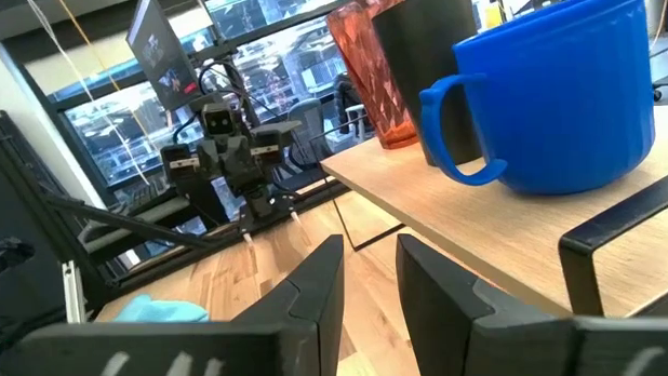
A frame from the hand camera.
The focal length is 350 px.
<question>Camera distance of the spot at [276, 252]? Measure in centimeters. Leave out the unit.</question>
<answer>63.7</answer>
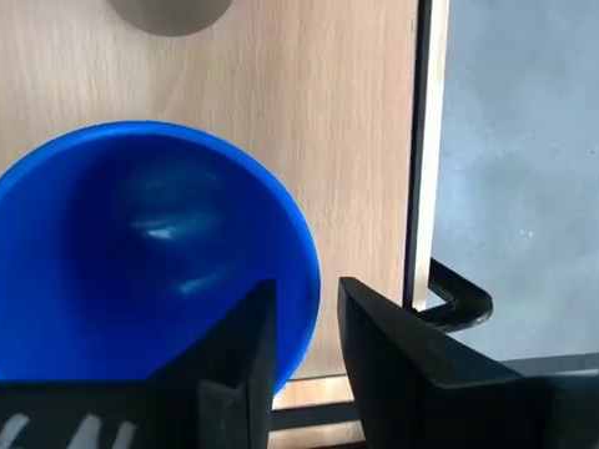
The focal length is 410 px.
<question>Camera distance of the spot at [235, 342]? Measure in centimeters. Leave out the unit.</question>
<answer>6.8</answer>
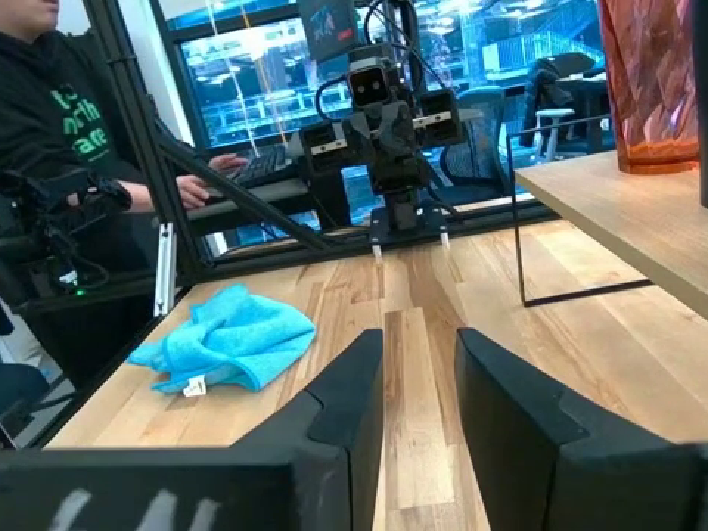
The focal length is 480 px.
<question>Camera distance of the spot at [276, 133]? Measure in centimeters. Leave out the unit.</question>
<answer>374.8</answer>
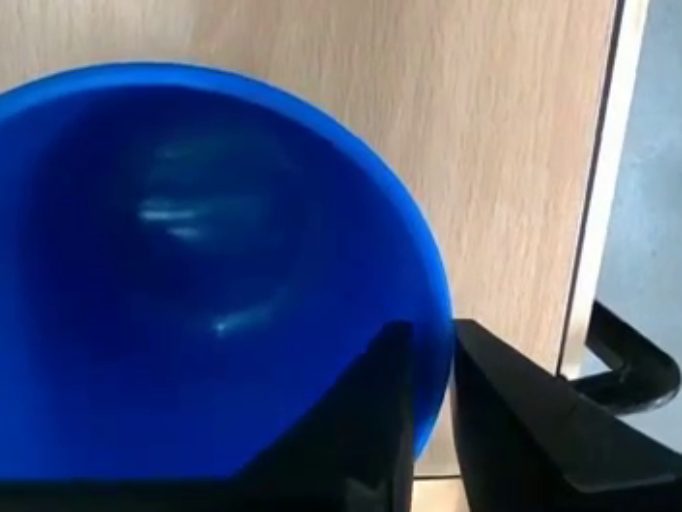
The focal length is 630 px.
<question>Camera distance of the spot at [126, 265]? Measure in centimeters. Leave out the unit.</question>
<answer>15.2</answer>
